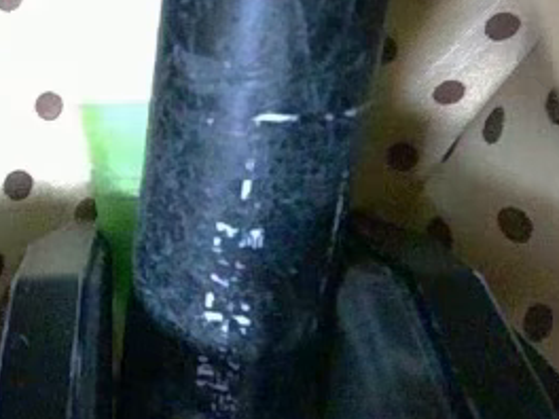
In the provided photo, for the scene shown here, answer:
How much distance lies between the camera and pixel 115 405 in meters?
0.09

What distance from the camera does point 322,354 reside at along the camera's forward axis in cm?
8.5

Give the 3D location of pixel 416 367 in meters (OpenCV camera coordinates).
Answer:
(0.011, 0.013, 0.073)

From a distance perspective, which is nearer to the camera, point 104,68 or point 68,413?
point 68,413

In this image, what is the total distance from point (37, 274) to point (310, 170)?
27 millimetres

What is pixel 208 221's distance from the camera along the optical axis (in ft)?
0.25

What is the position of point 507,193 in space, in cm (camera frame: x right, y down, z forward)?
(2.7, -0.2, 10.8)

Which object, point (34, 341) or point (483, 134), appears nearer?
point (34, 341)

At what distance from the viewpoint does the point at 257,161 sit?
0.07 metres

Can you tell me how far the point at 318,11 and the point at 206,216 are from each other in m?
0.02

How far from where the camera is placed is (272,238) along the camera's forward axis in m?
0.08

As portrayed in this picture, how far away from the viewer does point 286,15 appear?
0.07 m

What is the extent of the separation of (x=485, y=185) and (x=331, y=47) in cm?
4.3

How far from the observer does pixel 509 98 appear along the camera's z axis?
0.11 meters

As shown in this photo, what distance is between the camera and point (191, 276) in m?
0.08

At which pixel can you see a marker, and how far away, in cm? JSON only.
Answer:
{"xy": [265, 77], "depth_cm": 7.1}

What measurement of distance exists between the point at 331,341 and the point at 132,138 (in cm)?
3.2

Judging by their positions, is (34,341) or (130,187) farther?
(130,187)
